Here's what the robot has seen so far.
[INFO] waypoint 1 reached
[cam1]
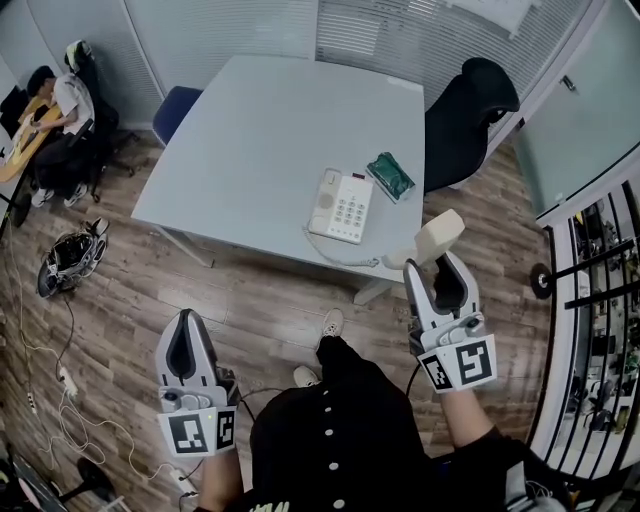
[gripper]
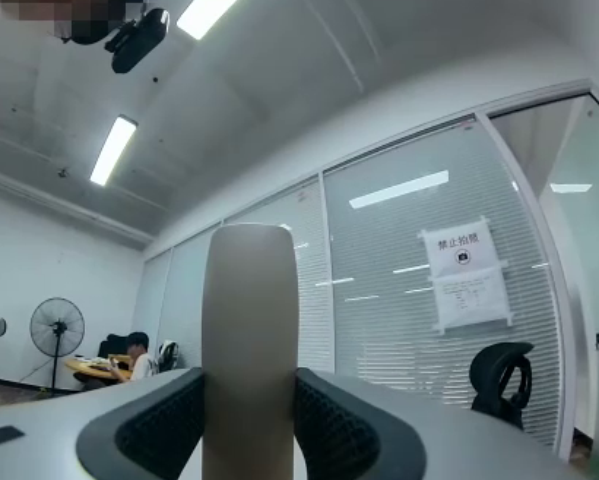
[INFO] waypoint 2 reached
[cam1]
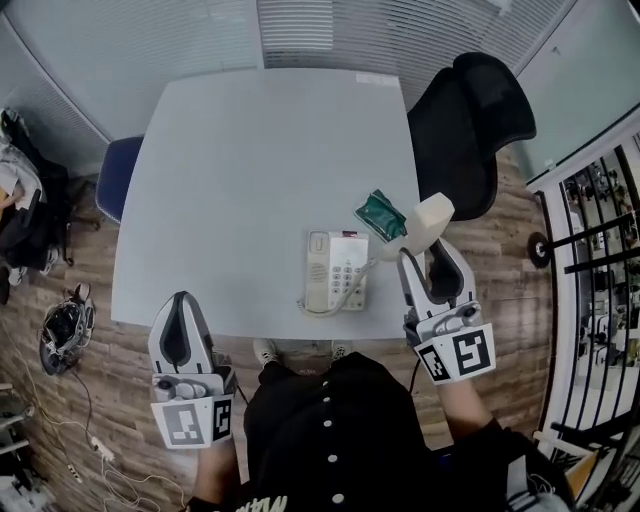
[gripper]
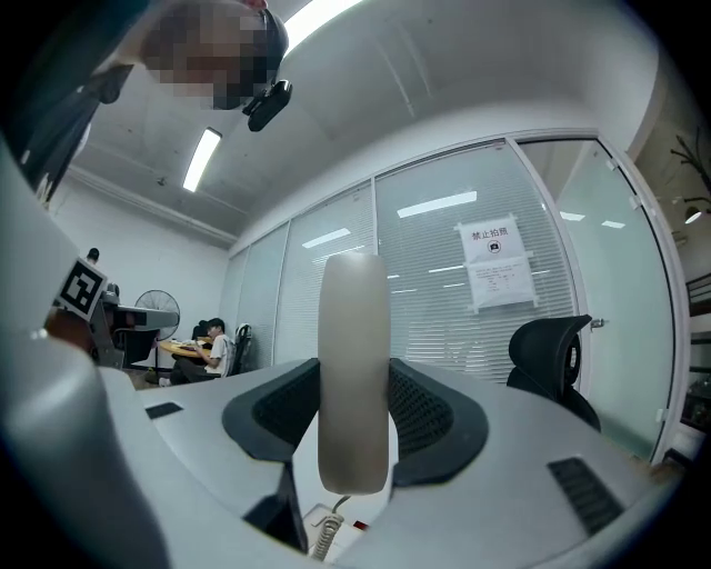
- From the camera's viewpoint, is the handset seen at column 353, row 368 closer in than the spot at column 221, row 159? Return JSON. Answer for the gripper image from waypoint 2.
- {"result": true}
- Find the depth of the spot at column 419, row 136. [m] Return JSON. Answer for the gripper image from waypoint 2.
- {"result_m": 1.11}
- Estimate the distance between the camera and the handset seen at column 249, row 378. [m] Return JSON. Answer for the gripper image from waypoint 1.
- {"result_m": 0.08}
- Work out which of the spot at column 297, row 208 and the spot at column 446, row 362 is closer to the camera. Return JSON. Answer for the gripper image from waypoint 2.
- {"result": "spot at column 446, row 362"}
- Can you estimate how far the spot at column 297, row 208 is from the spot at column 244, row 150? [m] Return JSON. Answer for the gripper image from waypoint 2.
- {"result_m": 1.54}
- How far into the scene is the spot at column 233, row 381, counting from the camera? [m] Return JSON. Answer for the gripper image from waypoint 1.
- {"result_m": 0.08}
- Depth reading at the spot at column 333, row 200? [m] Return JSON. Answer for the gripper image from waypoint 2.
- {"result_m": 1.47}
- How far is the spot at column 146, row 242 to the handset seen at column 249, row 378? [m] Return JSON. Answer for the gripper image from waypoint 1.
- {"result_m": 3.88}
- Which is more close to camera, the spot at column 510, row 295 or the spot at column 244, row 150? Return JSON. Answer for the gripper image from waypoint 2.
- {"result": "spot at column 510, row 295"}
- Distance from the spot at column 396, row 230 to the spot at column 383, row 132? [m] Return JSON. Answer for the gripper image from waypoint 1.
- {"result_m": 0.70}
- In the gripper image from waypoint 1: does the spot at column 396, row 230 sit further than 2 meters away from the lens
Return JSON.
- {"result": false}
